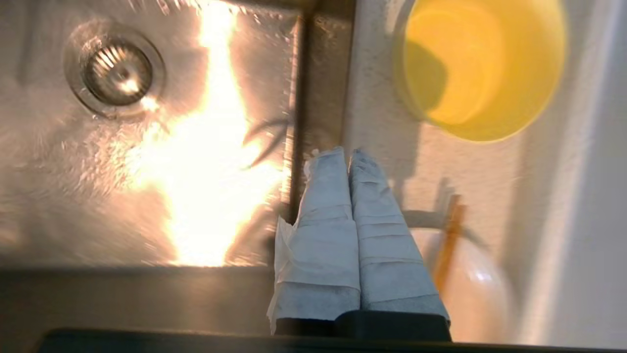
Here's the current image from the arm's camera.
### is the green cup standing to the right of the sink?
There's a cup to the right of the sink, but it's yellow, not green.

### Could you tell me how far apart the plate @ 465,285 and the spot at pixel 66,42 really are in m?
0.534 metres.

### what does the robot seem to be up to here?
It seems to be handling dishes beside a sink, though the gripper isn't clearly holding anything yet.

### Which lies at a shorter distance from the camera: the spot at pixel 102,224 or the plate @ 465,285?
The plate @ 465,285.

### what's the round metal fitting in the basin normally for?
draining water and catching food scraps

